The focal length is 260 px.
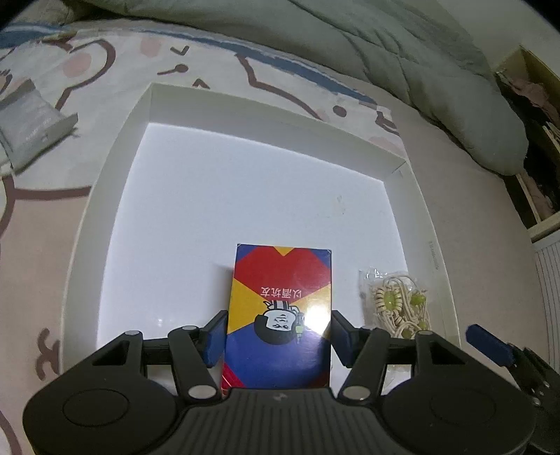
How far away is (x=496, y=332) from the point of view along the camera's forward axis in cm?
36.8

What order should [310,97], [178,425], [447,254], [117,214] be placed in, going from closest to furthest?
[178,425], [117,214], [310,97], [447,254]

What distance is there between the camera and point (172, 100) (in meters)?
0.20

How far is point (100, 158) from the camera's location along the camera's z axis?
0.604 feet

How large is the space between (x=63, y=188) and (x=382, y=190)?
0.36 metres

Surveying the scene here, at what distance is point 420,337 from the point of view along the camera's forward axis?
8.9cm

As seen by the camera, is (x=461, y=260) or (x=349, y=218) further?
(x=461, y=260)

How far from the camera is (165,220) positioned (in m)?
0.19

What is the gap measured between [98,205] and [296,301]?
0.14m

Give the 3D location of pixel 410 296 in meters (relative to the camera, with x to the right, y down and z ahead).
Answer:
(0.126, 0.040, 0.226)

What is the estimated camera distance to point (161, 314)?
0.537ft

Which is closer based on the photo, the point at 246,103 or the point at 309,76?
the point at 246,103

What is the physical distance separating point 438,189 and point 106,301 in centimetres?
54.7

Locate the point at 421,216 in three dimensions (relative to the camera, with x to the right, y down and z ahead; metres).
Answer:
(0.170, -0.047, 0.277)

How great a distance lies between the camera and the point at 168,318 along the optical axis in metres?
0.17

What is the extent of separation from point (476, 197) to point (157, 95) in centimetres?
72.8

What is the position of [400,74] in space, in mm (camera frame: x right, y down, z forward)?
(302, -451, 483)

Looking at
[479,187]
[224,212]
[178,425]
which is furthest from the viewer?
[479,187]

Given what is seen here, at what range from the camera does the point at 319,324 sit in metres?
0.13

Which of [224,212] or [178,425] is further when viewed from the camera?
[224,212]

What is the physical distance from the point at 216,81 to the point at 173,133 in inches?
4.08

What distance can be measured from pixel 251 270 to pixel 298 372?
6.0 centimetres

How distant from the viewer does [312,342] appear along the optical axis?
0.427 feet
